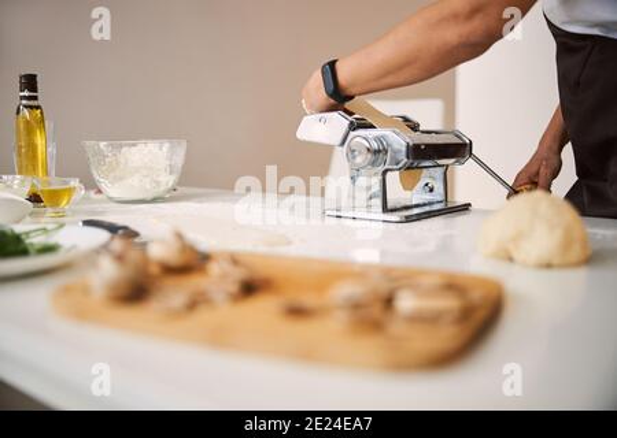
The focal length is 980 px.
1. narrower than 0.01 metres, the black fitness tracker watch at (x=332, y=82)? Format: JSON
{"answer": false}
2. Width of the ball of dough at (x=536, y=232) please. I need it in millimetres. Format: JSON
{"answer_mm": 116}
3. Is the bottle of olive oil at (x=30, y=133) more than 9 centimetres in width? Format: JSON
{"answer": false}
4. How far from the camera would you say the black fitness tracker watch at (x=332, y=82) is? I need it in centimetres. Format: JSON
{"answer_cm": 145.3}
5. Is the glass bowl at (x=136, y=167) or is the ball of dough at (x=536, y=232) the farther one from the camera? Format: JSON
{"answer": "glass bowl"}
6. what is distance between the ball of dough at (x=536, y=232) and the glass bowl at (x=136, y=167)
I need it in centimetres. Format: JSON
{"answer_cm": 73.5}
